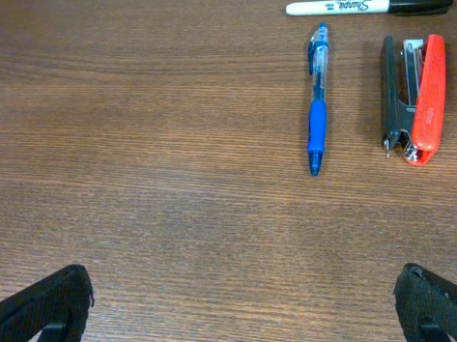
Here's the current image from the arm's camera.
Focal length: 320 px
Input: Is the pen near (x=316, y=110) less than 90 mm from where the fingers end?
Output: No.
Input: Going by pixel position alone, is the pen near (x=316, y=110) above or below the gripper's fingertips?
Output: Above.
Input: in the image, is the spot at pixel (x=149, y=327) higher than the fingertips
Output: No.
